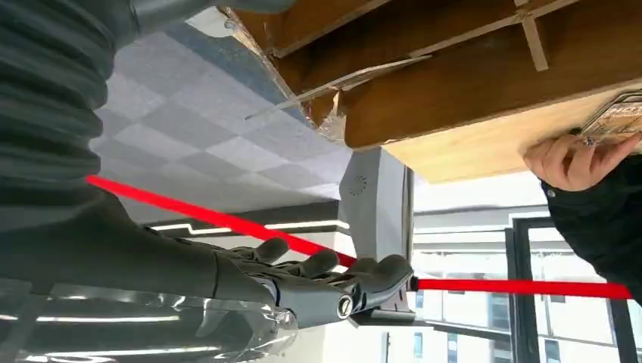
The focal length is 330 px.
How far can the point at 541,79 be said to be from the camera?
12.7 cm

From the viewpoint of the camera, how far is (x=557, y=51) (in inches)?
4.97

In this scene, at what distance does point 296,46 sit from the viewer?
0.502ft

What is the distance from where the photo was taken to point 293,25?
6.09 inches

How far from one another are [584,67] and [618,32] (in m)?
0.014

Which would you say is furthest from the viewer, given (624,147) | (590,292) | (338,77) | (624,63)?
(590,292)

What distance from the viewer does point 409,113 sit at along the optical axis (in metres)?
0.163

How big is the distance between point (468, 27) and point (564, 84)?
0.137 feet

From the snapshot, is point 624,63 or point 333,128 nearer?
point 624,63

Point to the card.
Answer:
[616, 113]

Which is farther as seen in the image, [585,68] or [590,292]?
[590,292]

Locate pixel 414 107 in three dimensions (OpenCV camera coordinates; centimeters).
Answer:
(4.6, -3.8, 16.2)

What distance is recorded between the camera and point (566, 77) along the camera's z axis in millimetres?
122

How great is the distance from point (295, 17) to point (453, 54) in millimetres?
78

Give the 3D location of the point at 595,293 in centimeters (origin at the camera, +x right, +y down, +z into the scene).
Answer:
(92.3, 36.9, 109.2)

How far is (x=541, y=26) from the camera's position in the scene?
0.411ft

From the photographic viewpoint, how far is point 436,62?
162 millimetres

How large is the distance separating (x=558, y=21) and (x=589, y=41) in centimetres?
1.6
